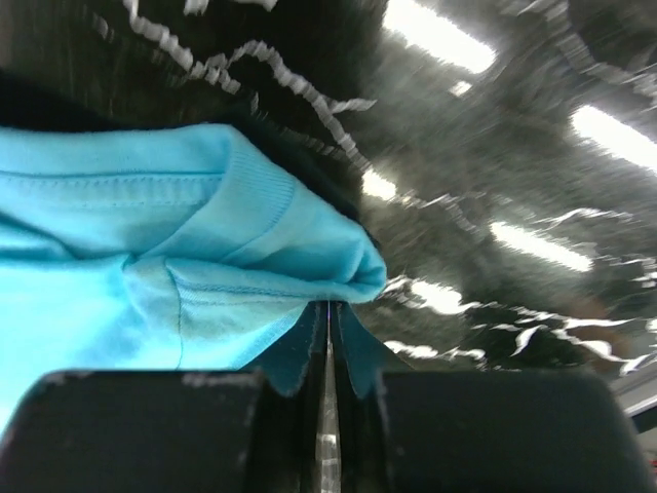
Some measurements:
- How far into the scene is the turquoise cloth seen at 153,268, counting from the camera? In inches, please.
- It's roughly 4.4 inches from the lens.
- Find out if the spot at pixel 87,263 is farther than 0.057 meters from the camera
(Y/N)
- Y
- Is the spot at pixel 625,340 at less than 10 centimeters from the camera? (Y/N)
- N
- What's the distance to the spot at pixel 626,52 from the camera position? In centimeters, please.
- Depth: 9.5 centimeters.
